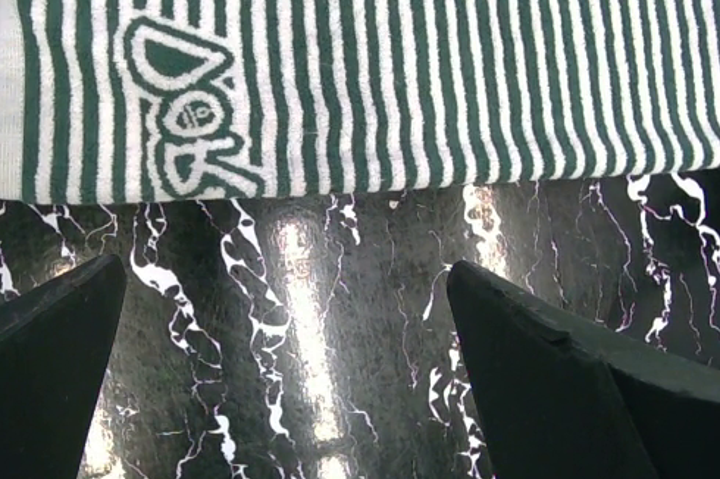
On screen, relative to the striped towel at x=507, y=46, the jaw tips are lower.
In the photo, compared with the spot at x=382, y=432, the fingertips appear higher.
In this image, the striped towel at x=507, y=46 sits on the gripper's right.
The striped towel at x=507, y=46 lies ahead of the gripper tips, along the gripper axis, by 26 cm.
